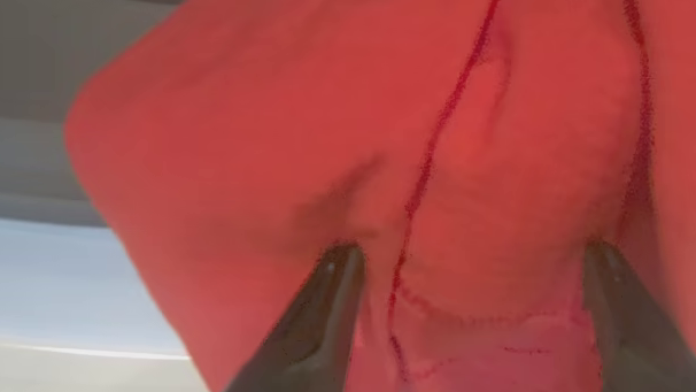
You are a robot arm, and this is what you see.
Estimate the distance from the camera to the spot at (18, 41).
Estimated at 14 centimetres.

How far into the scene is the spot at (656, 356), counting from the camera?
Looks like 7 centimetres.

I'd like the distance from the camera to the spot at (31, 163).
It's about 13 centimetres away.

